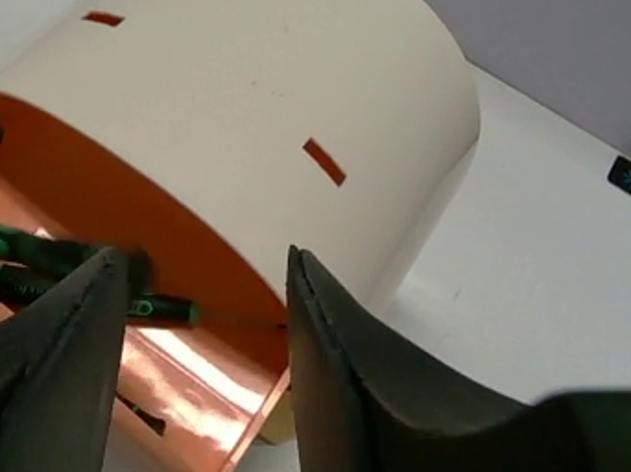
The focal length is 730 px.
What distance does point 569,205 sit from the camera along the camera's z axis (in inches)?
24.06

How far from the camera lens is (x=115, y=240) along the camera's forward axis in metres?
0.32

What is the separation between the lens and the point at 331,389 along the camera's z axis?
9.0cm

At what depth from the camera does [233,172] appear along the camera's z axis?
0.27 meters

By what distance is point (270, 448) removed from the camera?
473 millimetres

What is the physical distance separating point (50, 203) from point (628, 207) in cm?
48.4

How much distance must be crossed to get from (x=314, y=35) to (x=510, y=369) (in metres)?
0.32

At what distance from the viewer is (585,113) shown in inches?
25.18

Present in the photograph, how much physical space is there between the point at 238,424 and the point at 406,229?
113 mm

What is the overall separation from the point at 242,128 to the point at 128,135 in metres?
0.04

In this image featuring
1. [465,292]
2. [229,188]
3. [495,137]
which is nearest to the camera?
[229,188]

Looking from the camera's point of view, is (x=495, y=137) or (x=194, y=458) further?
(x=495, y=137)

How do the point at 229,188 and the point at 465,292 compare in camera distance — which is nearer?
the point at 229,188

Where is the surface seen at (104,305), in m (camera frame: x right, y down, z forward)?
(-0.036, 0.012, 0.120)

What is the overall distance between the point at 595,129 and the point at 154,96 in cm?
48.4

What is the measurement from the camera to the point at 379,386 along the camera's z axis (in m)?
0.08

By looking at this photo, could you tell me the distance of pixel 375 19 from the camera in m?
0.32

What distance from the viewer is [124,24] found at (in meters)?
0.29

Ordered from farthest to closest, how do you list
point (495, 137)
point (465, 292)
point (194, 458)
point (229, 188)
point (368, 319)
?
1. point (495, 137)
2. point (465, 292)
3. point (194, 458)
4. point (229, 188)
5. point (368, 319)

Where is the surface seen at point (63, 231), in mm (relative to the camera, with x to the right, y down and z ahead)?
(-115, -2, 320)

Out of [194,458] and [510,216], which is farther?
[510,216]

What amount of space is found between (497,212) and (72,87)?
403 mm

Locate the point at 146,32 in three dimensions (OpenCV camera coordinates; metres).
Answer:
(-0.070, -0.085, 0.291)
